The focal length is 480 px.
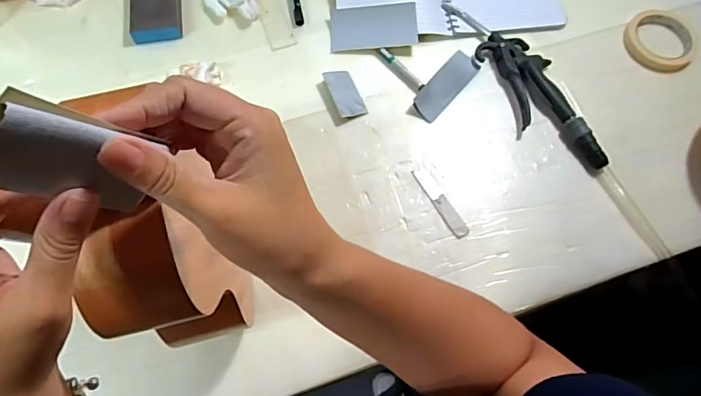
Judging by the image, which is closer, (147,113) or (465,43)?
(147,113)

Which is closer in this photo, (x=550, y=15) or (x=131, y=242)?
(x=131, y=242)

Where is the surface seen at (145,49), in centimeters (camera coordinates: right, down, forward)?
(-29.7, -21.4, 68.5)

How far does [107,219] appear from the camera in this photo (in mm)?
300

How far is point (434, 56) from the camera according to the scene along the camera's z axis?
0.692 meters

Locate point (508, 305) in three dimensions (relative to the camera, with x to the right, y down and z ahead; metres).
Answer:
(0.187, 0.126, 0.587)

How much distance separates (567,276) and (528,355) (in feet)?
1.017

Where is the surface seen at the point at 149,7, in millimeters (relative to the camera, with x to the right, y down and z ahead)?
(-295, -280, 691)

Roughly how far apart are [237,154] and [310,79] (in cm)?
49.1

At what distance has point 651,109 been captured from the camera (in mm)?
679

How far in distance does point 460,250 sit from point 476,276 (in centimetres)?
3.4

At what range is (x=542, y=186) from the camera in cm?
63.4

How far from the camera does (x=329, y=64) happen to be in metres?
0.690

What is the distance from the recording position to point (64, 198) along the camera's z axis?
18.8cm

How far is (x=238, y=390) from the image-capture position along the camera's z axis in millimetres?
542

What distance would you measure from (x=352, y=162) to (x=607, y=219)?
32.8 centimetres

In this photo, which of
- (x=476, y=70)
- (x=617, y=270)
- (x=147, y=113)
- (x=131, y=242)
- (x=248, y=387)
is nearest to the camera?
(x=147, y=113)

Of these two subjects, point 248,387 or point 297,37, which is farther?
point 297,37

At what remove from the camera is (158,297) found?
312 millimetres

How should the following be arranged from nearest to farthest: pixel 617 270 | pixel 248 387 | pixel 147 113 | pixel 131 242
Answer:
pixel 147 113 → pixel 131 242 → pixel 248 387 → pixel 617 270

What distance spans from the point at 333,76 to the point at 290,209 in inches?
18.77

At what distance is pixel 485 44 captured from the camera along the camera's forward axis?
695 millimetres
